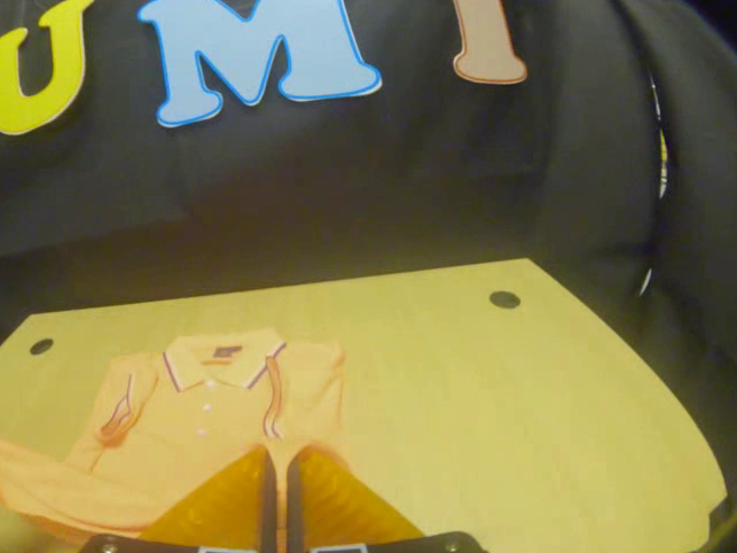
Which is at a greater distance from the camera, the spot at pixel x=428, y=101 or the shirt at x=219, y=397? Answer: The spot at pixel x=428, y=101
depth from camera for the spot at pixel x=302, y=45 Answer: 440 mm
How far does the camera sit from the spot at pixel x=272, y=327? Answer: 522 mm
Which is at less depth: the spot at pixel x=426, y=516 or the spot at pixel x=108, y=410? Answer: The spot at pixel x=426, y=516
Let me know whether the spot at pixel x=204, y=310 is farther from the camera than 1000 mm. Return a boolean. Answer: False
